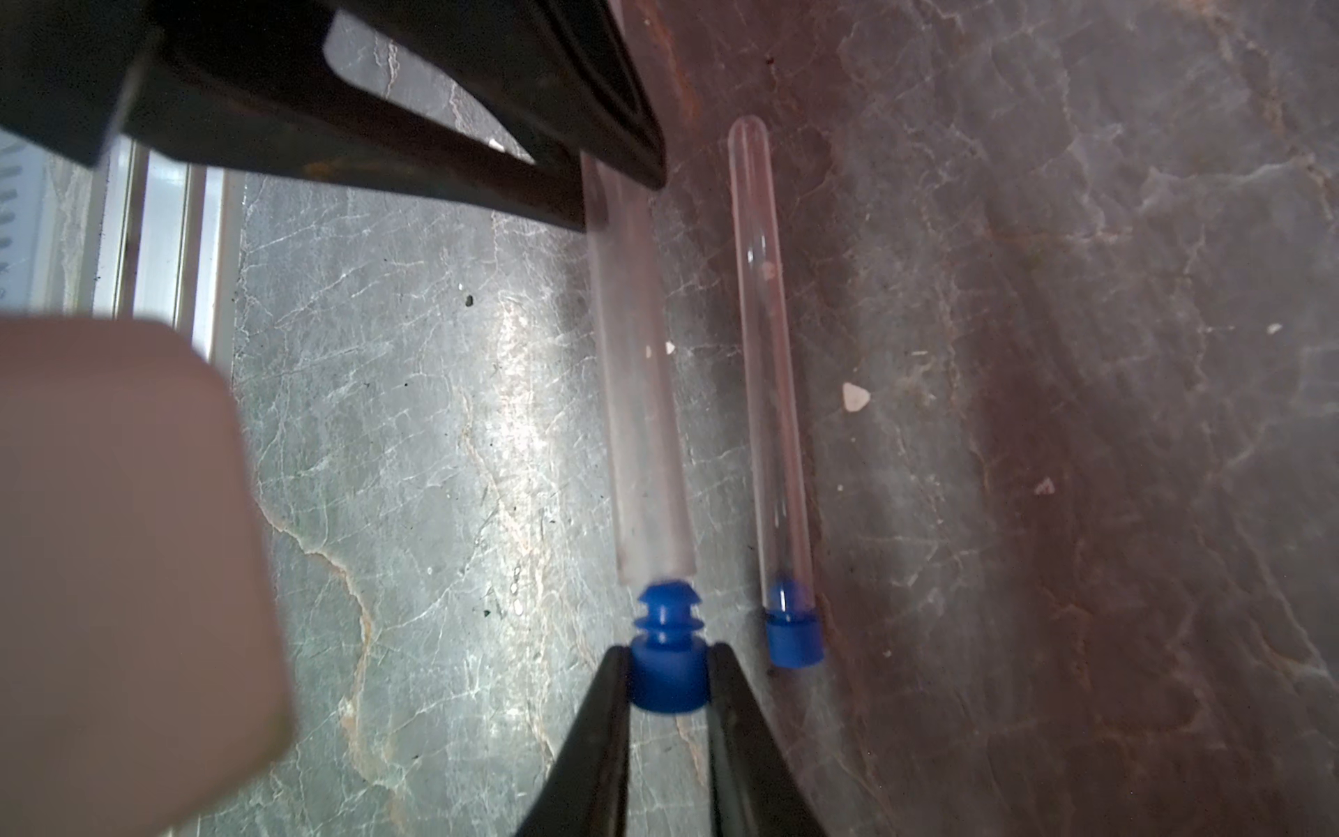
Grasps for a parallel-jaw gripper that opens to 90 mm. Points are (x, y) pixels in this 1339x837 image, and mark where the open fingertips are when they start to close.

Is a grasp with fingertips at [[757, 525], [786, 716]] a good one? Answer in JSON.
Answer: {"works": true}

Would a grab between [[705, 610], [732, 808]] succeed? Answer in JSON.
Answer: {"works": false, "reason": "misses"}

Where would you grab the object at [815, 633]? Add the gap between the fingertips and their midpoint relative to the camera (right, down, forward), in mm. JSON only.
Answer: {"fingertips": [[729, 619], [852, 613]], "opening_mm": 37, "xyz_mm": [39, 57, 143]}

